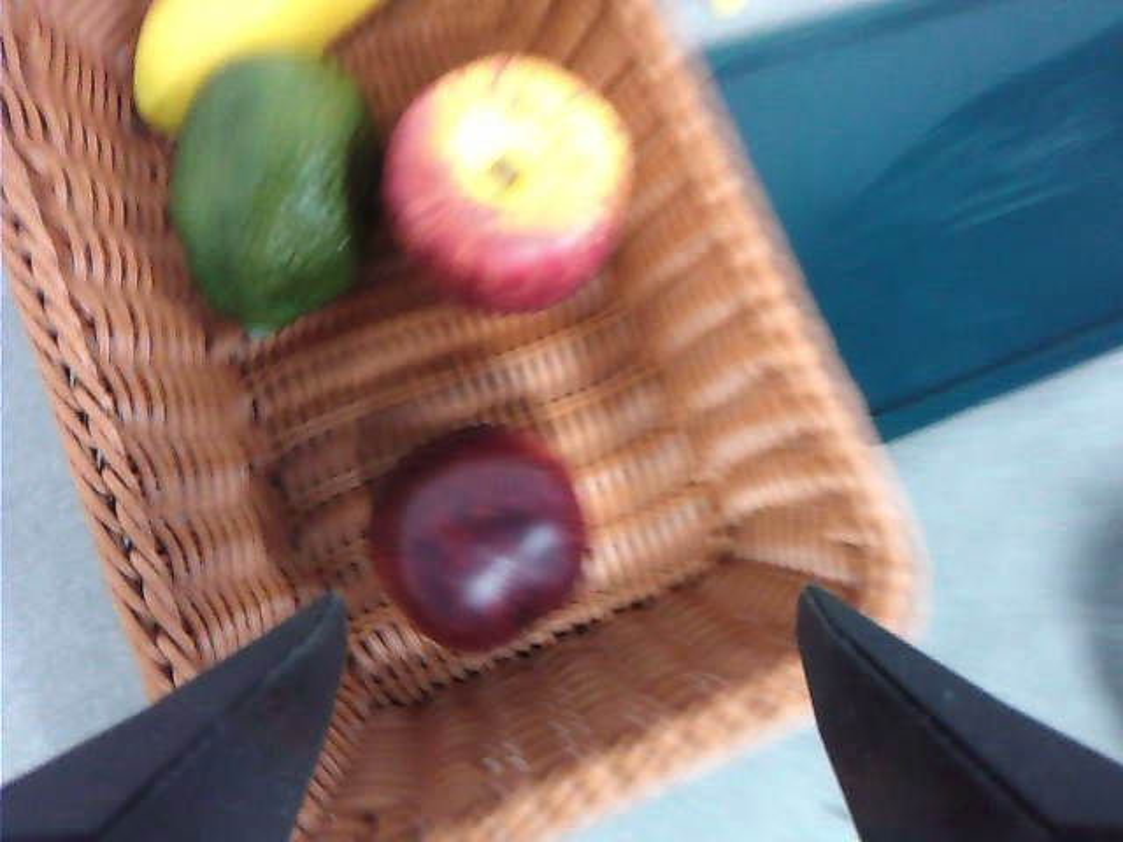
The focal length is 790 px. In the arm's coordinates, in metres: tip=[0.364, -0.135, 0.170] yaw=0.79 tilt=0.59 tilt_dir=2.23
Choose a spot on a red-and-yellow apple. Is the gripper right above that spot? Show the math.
Red-and-yellow apple: pixel (506, 174)
Where the gripper would land: (552, 611)
Offset right in the picture ≈ -0.014 m
Offset up in the picture ≈ 0.112 m
Picture right, in the arm's axes = (cos(yaw), sin(yaw)) = (cos(0.79), sin(0.79)) = (0.704, 0.710)
Picture up, in the arm's axes = (-sin(yaw), cos(yaw)) = (-0.710, 0.704)
Move = offset right × picture right + offset up × picture up = -0.014 × (0.704, 0.710) + 0.112 × (-0.710, 0.704) = (-0.089, 0.069) m
Target = tip + move = (0.364, -0.135) + (-0.089, 0.069) = (0.275, -0.066) m
Length of the move = √((-0.089)² + 0.069²) = 0.113 m
Lined up (within 0.02 m)? 0.113 ≥ 0.02, so no
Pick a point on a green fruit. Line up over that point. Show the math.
Green fruit: pixel (269, 185)
Where the gripper would land: (552, 611)
Offset right in the picture ≈ -0.077 m
Offset up in the picture ≈ 0.112 m
Picture right, in the arm's axes = (cos(yaw), sin(yaw)) = (cos(0.79), sin(0.79)) = (0.704, 0.710)
Picture up, in the arm's axes = (-sin(yaw), cos(yaw)) = (-0.710, 0.704)
Move = offset right × picture right + offset up × picture up = -0.077 × (0.704, 0.710) + 0.112 × (-0.710, 0.704) = (-0.134, 0.024) m
Target = tip + move = (0.364, -0.135) + (-0.134, 0.024) = (0.230, -0.111) m
Length of the move = √((-0.134)² + 0.024²) = 0.136 m
Lined up to begin with (within 0.02 m)? 0.136 ≥ 0.02, so no
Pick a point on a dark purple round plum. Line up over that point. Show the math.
Dark purple round plum: pixel (479, 535)
Where the gripper would land: (552, 611)
Offset right in the picture ≈ -0.020 m
Offset up in the picture ≈ 0.018 m
Picture right, in the arm's axes = (cos(yaw), sin(yaw)) = (cos(0.79), sin(0.79)) = (0.704, 0.710)
Picture up, in the arm's axes = (-sin(yaw), cos(yaw)) = (-0.710, 0.704)
Move = offset right × picture right + offset up × picture up = -0.020 × (0.704, 0.710) + 0.018 × (-0.710, 0.704) = (-0.027, -0.002) m
Target = tip + move = (0.364, -0.135) + (-0.027, -0.002) = (0.337, -0.137) m
Length of the move = √((-0.027)² + (-0.002)²) = 0.027 m
Lined up to begin with (within 0.02 m)? 0.027 ≥ 0.02, so no
